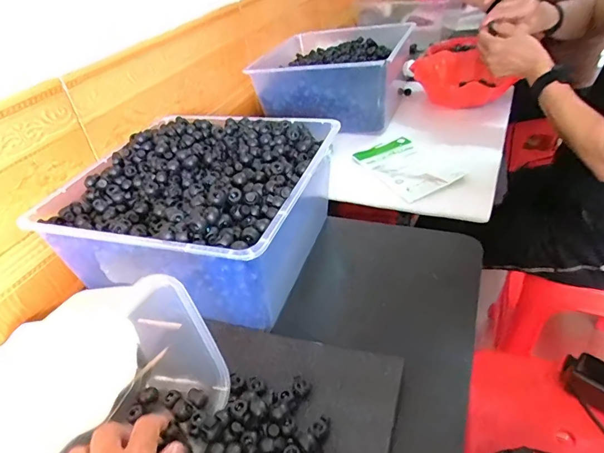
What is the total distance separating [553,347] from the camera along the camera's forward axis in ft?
4.51

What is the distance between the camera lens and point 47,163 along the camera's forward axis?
20.16 inches

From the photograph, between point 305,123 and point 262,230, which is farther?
point 305,123

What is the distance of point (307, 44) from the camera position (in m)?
1.03

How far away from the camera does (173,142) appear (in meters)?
0.56

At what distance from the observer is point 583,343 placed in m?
1.35

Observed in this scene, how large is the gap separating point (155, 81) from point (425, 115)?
0.60m

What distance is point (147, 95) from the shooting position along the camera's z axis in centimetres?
64.8

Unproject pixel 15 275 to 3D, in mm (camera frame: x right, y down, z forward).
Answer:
(-338, 58, 502)

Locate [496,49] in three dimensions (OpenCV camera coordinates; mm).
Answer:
(330, -300, 723)

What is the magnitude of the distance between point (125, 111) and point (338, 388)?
47.4cm

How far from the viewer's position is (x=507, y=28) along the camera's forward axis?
28.95 inches

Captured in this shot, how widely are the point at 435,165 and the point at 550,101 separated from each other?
22.2cm

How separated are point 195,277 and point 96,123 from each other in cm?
28.1

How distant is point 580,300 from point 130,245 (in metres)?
0.87

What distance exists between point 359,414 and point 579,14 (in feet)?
3.04

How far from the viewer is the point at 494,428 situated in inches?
25.09

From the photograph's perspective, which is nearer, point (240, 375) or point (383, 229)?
point (240, 375)

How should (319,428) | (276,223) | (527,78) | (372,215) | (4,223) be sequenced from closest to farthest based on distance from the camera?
(319,428), (276,223), (4,223), (372,215), (527,78)

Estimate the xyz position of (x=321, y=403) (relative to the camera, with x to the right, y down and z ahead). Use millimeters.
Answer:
(18, 165, 396)

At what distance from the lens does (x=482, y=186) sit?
651 mm

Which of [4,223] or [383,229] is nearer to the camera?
[4,223]

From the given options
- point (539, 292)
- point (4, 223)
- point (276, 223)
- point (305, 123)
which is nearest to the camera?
point (276, 223)
